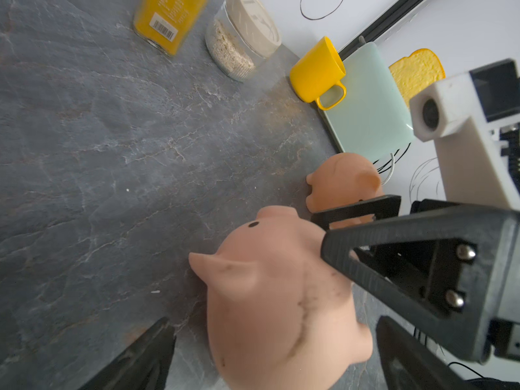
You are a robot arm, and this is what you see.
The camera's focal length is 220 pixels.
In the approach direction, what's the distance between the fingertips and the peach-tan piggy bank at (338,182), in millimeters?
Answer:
214 mm
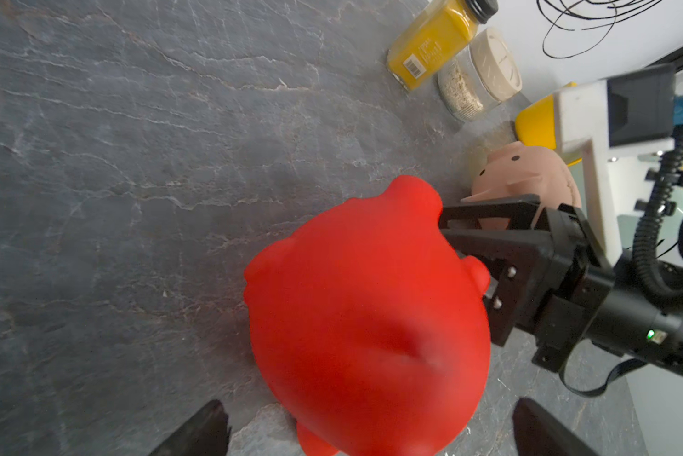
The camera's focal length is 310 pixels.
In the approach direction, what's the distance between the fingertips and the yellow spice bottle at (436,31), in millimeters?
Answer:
273 mm
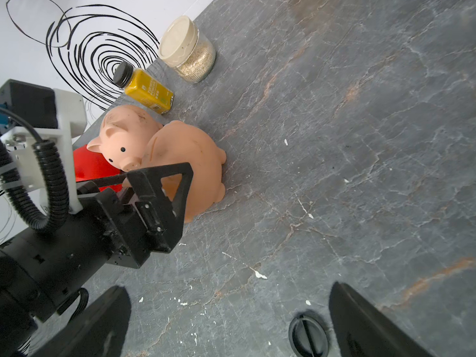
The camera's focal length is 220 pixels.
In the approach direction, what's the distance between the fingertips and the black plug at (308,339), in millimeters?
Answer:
51 mm
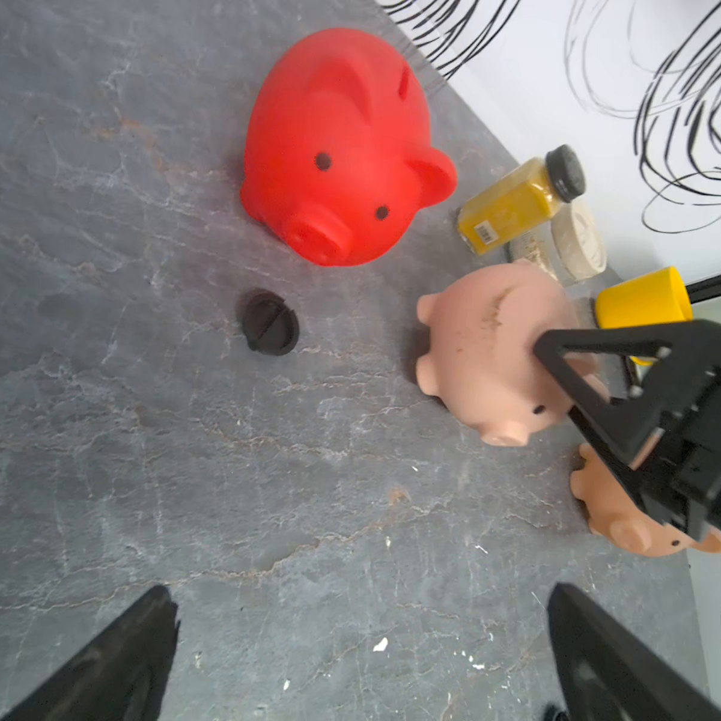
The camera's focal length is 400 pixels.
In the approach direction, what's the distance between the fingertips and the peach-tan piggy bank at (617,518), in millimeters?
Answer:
221 mm
